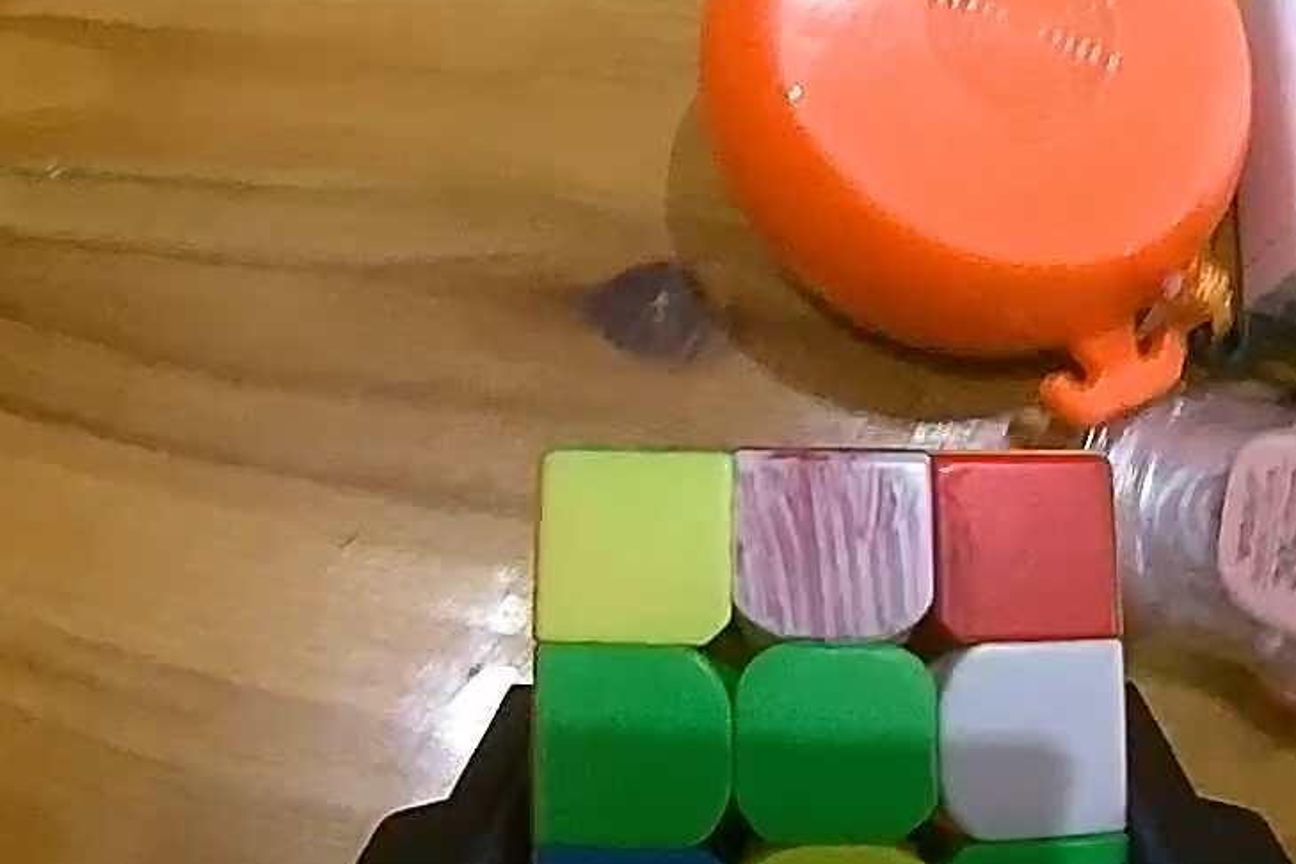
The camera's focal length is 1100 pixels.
From this vantage point, how far off is the puzzle cube? Tell me briefly.
About 92 mm from the camera.
Say how far the wooden table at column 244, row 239 is from the puzzle cube at column 831, row 745. Tell me briefly.
129 mm
In the real world, how wide is the puzzle cube? Tell me briefly.
Roughly 18 mm.
